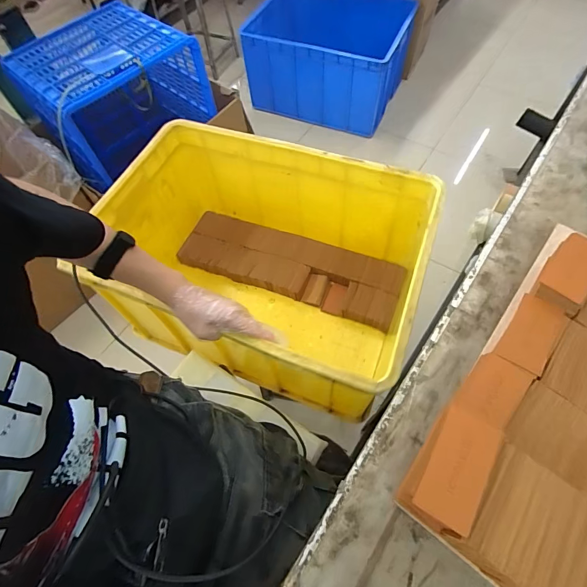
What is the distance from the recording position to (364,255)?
0.885 m

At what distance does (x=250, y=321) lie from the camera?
1.708 ft

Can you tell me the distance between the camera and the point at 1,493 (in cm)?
23.3

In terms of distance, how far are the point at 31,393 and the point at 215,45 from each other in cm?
235.7

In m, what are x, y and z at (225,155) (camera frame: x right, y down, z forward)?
(-0.149, -0.305, 0.800)

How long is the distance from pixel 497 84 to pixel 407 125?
1.437 ft

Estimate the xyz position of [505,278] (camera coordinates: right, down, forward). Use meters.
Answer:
(0.258, -0.019, 0.442)

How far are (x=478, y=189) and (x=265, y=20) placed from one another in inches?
47.71

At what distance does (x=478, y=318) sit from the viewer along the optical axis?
41.8cm

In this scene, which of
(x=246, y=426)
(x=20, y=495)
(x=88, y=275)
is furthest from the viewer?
(x=88, y=275)

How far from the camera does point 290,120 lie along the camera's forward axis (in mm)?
1868

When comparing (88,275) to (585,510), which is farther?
(88,275)

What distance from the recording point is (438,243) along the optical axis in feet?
4.998

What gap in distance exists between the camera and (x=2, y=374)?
9.18 inches

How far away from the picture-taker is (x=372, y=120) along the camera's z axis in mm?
1748

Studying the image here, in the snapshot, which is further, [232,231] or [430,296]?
[430,296]

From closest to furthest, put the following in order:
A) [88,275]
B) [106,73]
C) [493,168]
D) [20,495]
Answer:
[20,495], [88,275], [106,73], [493,168]

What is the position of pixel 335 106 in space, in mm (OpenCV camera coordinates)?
(199, -882, 1712)

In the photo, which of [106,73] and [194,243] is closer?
[194,243]

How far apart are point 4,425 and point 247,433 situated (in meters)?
0.342

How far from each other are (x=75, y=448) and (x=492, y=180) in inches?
71.41

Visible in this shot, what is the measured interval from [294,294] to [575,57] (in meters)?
1.768

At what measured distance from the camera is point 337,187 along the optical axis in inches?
29.20
